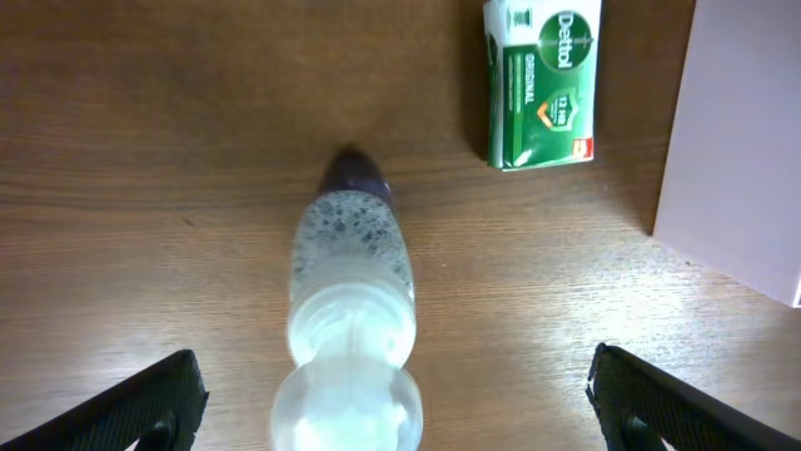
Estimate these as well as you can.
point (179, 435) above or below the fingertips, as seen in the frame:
Below.
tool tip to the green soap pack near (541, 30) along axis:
0.150 meters.
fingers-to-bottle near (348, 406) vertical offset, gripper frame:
0.003 meters down.
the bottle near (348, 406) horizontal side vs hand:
Left.
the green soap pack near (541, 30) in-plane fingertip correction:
0.069 meters to the right / 0.071 meters up.
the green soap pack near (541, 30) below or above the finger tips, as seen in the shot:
Above.
